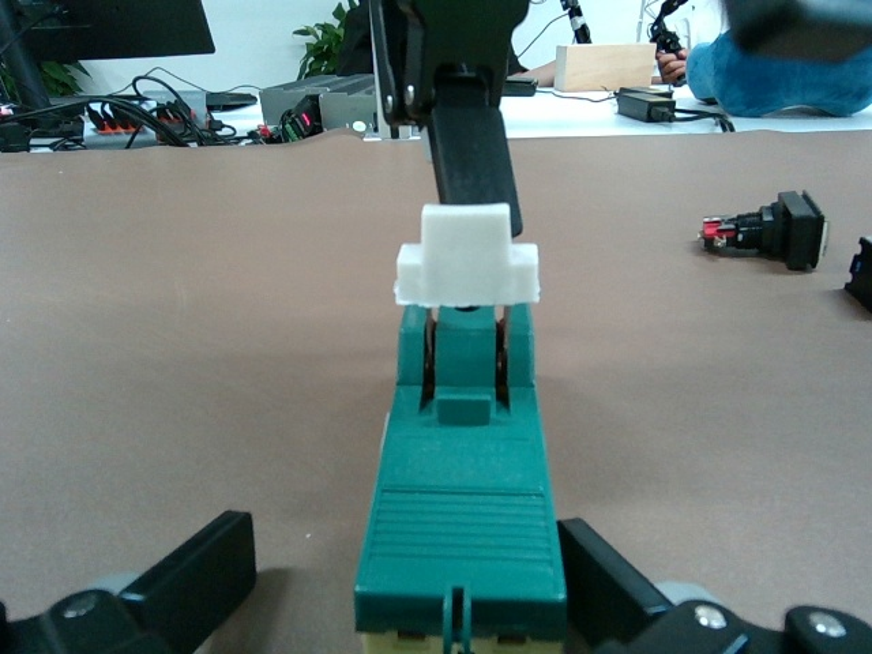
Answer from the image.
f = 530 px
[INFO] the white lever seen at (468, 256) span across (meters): 0.027
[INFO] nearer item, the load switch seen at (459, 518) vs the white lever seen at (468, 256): load switch
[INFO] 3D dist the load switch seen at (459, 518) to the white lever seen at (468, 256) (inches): 2.6
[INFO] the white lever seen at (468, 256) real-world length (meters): 0.038
